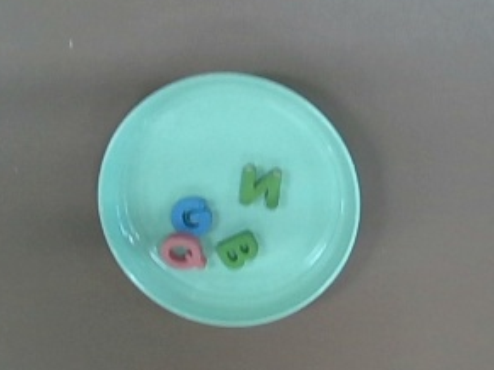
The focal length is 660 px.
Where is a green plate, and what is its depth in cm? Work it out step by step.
Position in the image: (189, 141)
Edge pixels: (137, 107), (321, 292)
Size in pixels = sqrt((321 - 137)**2 + (292 - 107)**2) = 261 px
Actual size ~ 19.7 cm
Depth = focal length * actual size / size in pixels = 660 * 19.7 / 261 = 49.8 cm
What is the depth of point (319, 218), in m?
0.518
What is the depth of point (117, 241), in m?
0.507
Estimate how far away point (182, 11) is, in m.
0.483
